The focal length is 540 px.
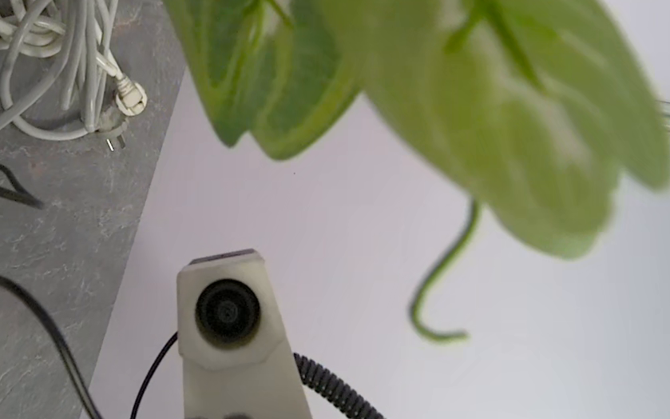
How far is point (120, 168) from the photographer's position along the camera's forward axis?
1.909 feet

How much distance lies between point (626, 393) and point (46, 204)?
728mm

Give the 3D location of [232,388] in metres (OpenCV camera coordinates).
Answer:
(-0.029, 0.045, 0.148)

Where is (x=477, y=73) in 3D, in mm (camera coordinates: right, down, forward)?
(13, -13, 56)

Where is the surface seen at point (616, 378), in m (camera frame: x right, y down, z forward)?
(0.331, 0.188, 0.805)

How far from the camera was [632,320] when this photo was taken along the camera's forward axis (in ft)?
2.686

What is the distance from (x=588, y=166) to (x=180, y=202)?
748mm

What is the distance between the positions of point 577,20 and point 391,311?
2.429ft

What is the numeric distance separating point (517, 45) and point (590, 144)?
0.011m

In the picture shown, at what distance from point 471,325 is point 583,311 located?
0.140m

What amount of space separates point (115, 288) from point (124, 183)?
0.138 metres

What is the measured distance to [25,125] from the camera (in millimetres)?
359

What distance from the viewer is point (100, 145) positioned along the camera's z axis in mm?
511

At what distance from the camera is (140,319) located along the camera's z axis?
2.311 feet

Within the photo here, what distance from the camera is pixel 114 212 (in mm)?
600

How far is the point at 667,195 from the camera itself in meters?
0.852

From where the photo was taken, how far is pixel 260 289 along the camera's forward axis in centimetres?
16.4

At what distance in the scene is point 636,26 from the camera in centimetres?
70.0
